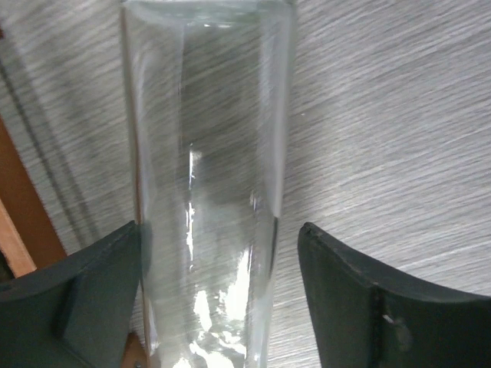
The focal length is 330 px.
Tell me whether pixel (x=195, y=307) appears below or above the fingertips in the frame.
below
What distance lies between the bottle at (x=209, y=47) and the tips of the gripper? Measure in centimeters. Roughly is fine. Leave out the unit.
8
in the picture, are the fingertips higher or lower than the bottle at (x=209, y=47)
lower
